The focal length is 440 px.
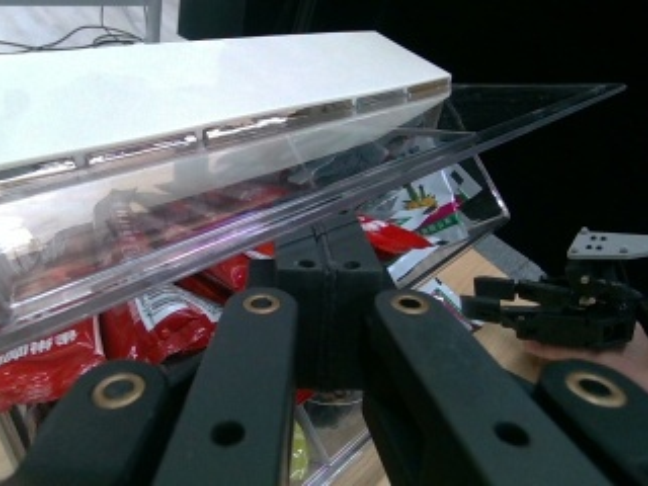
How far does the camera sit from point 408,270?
8.60 inches

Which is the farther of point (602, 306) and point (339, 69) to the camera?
point (602, 306)

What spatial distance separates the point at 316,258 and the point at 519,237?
1297 mm

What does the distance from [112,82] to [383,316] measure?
14.6 cm

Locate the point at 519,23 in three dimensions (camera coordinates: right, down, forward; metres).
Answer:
(0.446, -0.506, 1.054)

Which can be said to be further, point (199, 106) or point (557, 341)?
point (557, 341)

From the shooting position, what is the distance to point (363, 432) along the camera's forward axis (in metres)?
0.282

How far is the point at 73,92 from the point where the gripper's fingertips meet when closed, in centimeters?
11.1

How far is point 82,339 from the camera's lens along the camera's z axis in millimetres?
97

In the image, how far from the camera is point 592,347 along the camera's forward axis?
403 millimetres

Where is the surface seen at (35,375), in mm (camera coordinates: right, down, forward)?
(-61, 28, 87)

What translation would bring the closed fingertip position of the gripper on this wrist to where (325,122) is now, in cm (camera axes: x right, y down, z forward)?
(0.1, -5.9, 9.7)

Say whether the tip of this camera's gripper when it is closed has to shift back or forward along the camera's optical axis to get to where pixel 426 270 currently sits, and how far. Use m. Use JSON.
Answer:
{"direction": "forward", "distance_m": 0.111}

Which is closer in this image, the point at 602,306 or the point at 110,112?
the point at 110,112

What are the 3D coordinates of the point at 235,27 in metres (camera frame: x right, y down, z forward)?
(-0.363, -0.883, 1.766)

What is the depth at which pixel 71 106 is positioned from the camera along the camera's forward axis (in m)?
0.143

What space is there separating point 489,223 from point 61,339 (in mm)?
240

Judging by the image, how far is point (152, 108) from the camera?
157 mm

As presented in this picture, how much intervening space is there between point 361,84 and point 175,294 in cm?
16.0

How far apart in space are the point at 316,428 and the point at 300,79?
208mm

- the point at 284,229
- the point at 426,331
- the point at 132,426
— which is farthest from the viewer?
the point at 284,229

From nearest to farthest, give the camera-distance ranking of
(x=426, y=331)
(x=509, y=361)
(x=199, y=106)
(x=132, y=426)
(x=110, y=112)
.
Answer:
1. (x=132, y=426)
2. (x=426, y=331)
3. (x=110, y=112)
4. (x=199, y=106)
5. (x=509, y=361)

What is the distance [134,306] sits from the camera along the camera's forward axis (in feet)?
0.368

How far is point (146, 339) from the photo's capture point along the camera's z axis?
0.340 ft

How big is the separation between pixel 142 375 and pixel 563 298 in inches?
18.13

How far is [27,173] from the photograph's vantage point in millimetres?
118

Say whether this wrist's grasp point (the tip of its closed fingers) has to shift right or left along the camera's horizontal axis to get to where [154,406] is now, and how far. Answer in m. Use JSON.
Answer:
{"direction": "left", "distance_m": 0.021}
